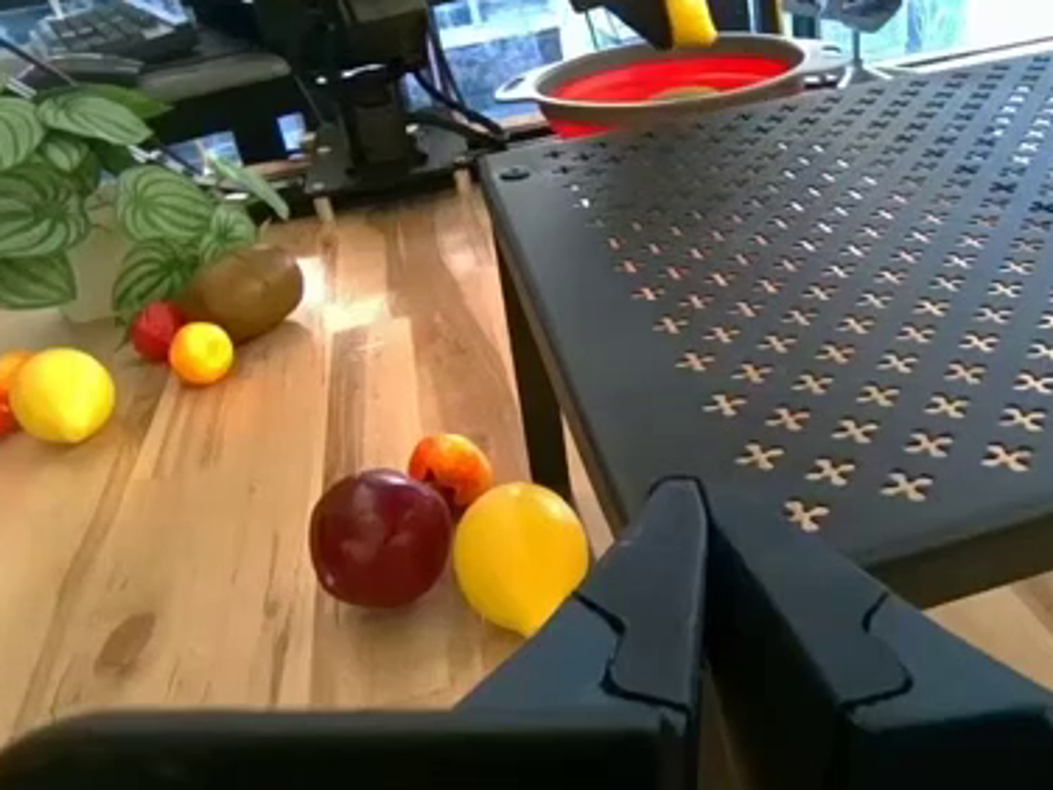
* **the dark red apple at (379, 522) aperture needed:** 4.7 cm
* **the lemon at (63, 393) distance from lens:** 44.4 cm
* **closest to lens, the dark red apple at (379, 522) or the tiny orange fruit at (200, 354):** the dark red apple
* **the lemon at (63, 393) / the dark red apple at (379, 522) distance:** 24.6 cm
